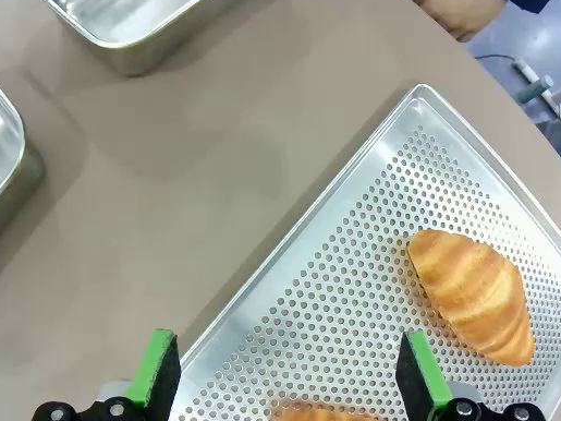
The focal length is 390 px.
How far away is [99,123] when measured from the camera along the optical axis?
260mm

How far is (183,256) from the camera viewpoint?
25.6 cm

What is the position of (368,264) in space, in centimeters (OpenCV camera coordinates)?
(6.3, 3.9, 27.6)

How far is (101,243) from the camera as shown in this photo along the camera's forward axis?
9.71 inches

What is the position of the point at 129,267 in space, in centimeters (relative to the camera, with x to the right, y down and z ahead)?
(-10.1, 3.7, 24.8)

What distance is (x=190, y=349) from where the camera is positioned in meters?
0.234

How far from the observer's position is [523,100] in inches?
57.99

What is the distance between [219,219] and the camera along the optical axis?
26.4cm

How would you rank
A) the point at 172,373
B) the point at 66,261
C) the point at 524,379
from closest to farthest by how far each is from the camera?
the point at 172,373
the point at 66,261
the point at 524,379

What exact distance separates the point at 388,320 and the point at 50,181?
262 mm

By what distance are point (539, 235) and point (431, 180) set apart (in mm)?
130

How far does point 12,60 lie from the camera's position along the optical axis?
255 millimetres

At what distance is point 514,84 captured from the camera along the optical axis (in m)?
1.510

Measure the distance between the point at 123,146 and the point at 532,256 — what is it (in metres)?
0.352

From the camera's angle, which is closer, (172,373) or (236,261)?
(172,373)

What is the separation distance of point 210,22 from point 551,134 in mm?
1063

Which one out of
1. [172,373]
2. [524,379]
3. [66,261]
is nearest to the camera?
[172,373]

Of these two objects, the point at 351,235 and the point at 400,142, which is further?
the point at 400,142

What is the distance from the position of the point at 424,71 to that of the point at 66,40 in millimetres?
304

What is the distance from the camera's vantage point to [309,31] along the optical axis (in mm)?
304

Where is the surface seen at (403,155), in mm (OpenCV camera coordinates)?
(96, -43, 297)

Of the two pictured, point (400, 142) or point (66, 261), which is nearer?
point (66, 261)

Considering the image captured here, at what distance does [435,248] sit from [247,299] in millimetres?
132
